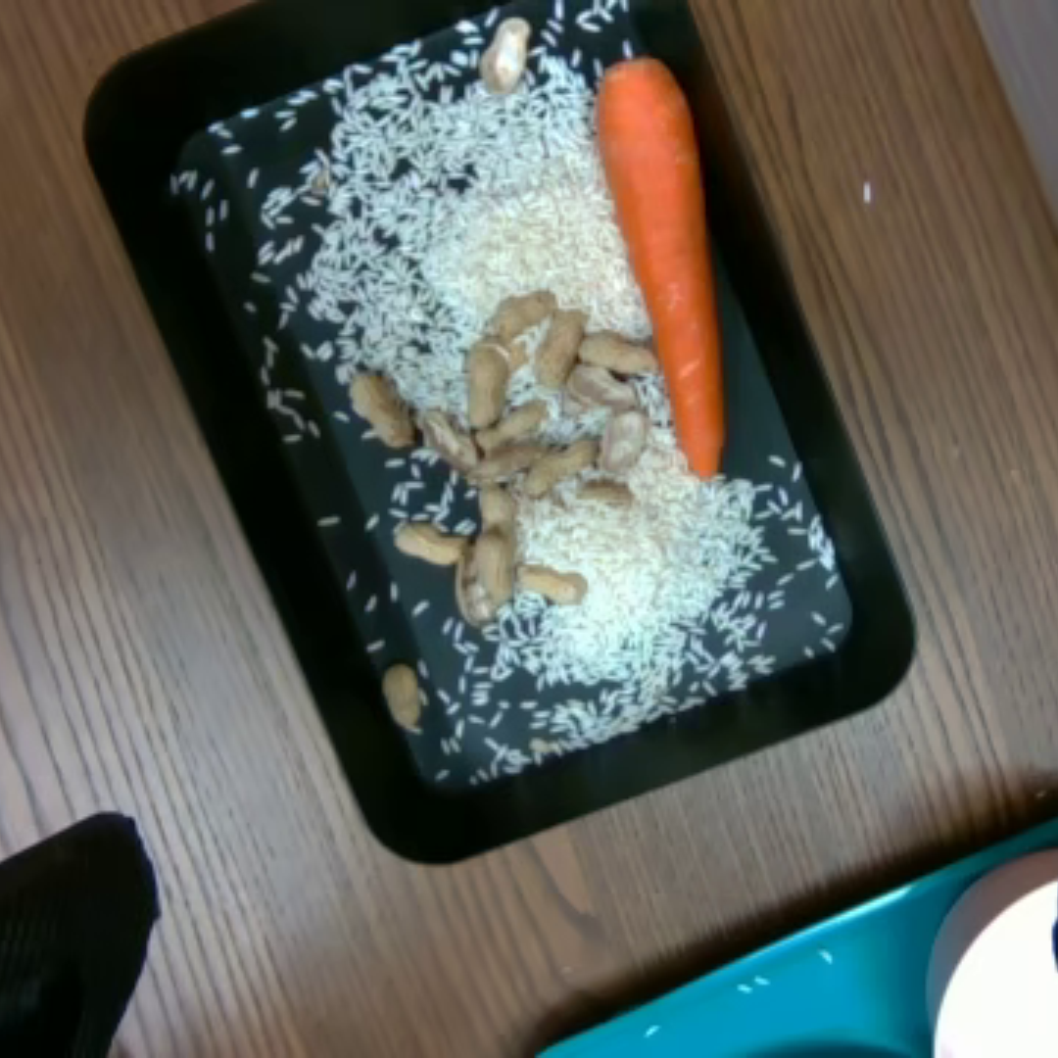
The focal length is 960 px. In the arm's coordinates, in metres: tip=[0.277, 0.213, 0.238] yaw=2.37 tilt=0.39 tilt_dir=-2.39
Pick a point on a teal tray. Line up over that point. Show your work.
Teal tray: pixel (824, 997)
Spot straight below the gripper: (592, 583)
Error right in the picture ≈ 0.086 m
Error up in the picture ≈ -0.153 m
Picture right, in the arm's axes = (cos(yaw), sin(yaw)) = (cos(2.37), sin(2.37)) = (-0.717, 0.697)
Picture up, in the arm's axes = (-sin(yaw), cos(yaw)) = (-0.697, -0.717)
Move = error right * picture right + error up * picture up = 0.086 * (-0.717, 0.697) + (-0.153) * (-0.697, -0.717) = (0.045, 0.170) m
Target = tip + move = (0.277, 0.213) + (0.045, 0.170) = (0.322, 0.383) m
Distance to move = sqrt(0.045^2 + 0.170^2) = 0.176 m
Already lined up (within 0.02 m)? 0.176 >= 0.02, so no
